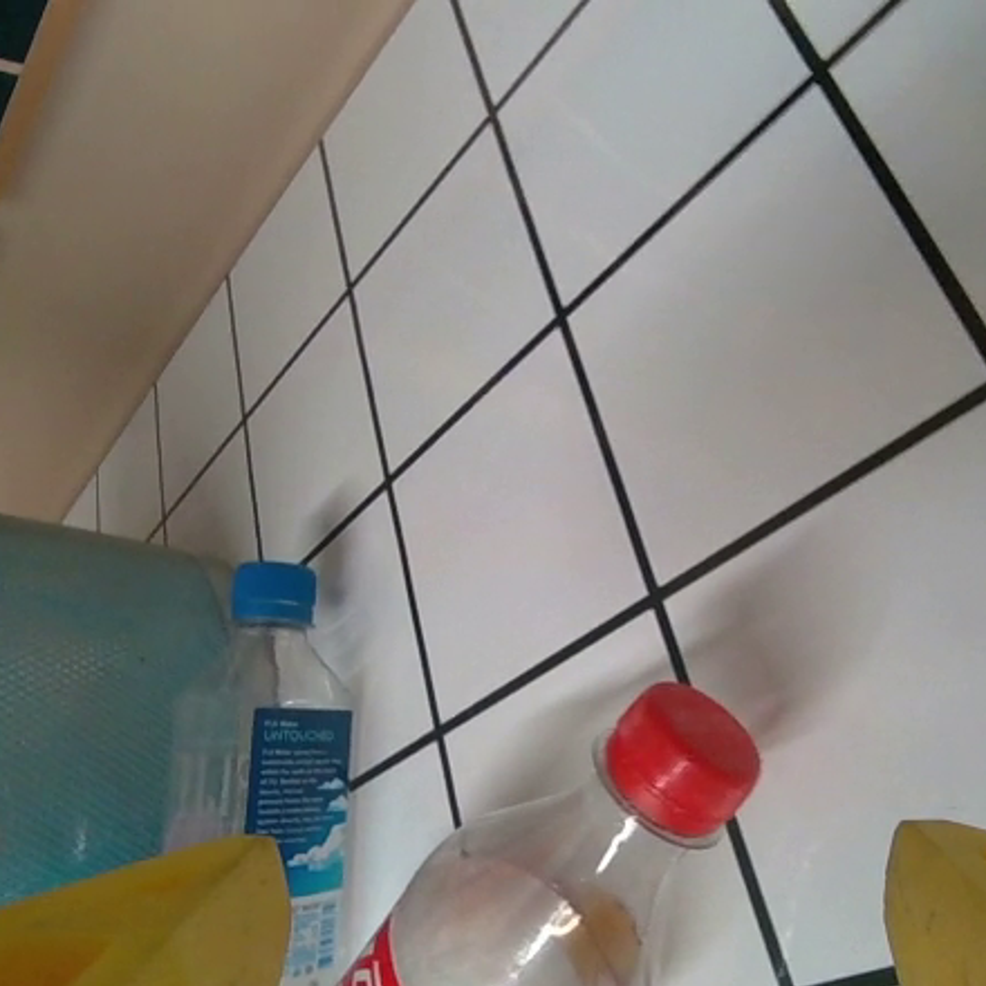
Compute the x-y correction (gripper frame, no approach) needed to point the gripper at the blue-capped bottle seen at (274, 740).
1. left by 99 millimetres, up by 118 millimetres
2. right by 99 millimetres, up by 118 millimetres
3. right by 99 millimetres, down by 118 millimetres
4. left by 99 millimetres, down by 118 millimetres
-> 4.
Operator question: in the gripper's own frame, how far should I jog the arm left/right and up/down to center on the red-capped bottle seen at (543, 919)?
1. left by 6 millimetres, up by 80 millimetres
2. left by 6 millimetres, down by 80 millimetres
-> 2.
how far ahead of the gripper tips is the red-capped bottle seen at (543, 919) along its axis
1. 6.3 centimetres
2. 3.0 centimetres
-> 1.
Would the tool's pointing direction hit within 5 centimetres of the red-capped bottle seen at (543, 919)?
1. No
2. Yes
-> 1.
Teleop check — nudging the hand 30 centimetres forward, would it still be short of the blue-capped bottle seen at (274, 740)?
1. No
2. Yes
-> 1.
